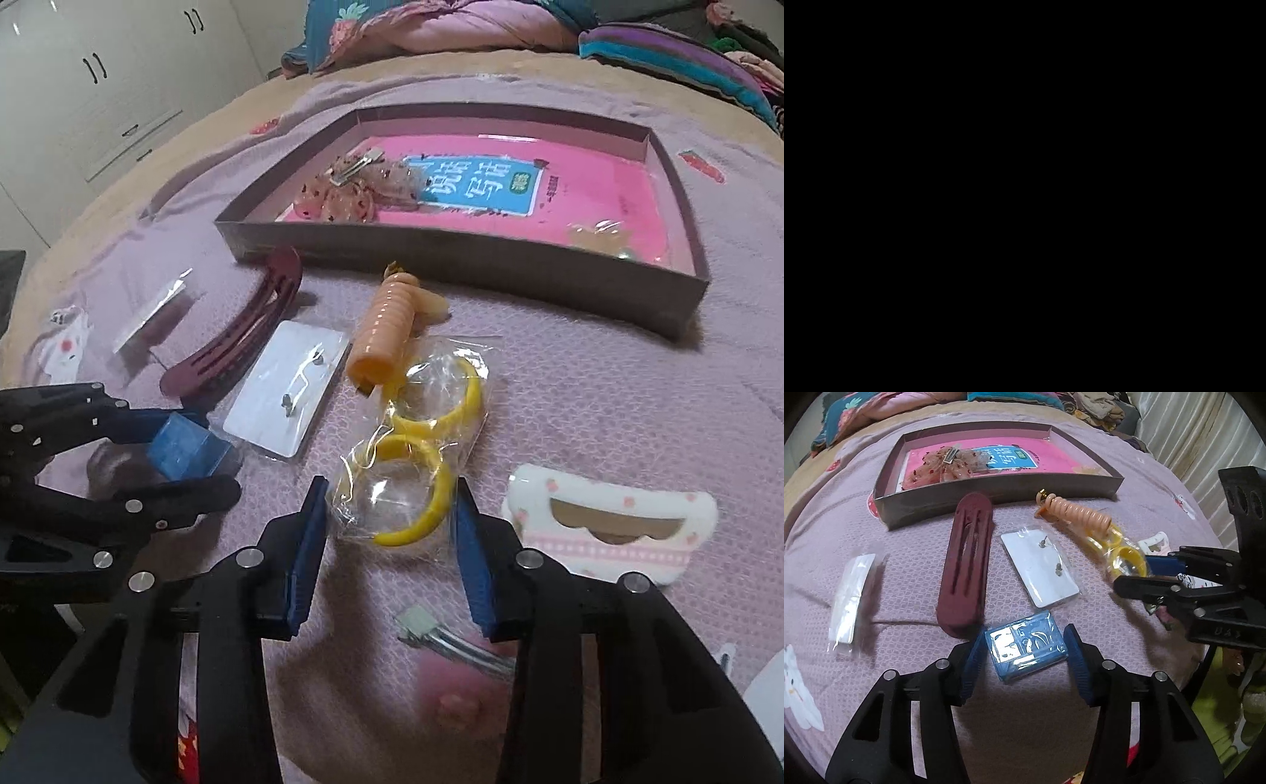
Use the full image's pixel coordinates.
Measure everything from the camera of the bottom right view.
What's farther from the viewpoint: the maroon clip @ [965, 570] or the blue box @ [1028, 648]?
maroon clip
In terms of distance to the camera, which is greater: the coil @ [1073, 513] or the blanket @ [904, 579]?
coil
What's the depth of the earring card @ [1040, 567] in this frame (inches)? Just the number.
5.2
